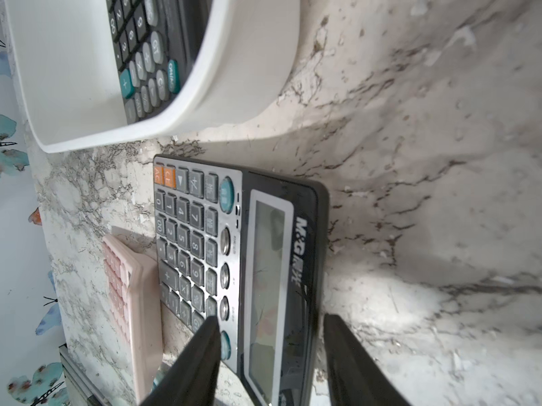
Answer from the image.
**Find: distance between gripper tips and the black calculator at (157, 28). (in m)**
About 0.159 meters straight-line.

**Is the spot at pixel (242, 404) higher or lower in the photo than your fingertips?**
The spot at pixel (242, 404) is lower in the photo.

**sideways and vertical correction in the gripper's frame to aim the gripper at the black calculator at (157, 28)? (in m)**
The gripper should go 0.063 meters left and 0.112 meters up.

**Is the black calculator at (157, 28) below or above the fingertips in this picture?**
The black calculator at (157, 28) appears above the fingertips in the picture.

